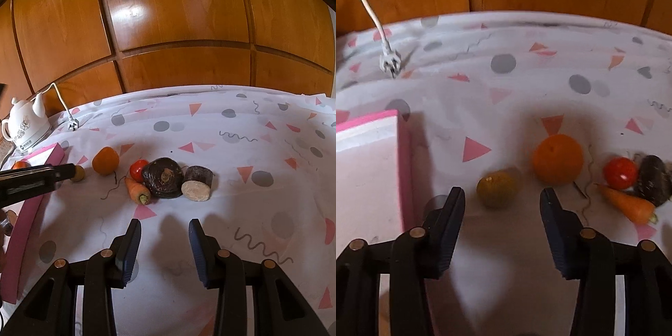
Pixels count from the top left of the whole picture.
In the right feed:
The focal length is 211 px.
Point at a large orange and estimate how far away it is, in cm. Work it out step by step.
Location: (557, 159)
Opposite edges: (532, 166), (583, 153)
Apparent span = sqrt((583 - 532)^2 + (166 - 153)^2) = 53 px
True span ≈ 4.0 cm
Depth = focal length * true span / apparent span = 211 * 4.0 / 53 = 15.9 cm
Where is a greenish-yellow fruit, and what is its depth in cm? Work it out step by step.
Location: (497, 188)
Opposite edges: (484, 176), (511, 203)
Apparent span = sqrt((511 - 484)^2 + (203 - 176)^2) = 38 px
True span ≈ 2.8 cm
Depth = focal length * true span / apparent span = 211 * 2.8 / 38 = 15.5 cm
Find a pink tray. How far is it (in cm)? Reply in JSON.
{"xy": [342, 196], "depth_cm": 14.4}
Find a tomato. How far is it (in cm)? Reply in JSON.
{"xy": [620, 173], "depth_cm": 15.1}
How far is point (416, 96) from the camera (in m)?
0.21
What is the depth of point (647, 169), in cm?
14.2
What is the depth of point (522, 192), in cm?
15.9
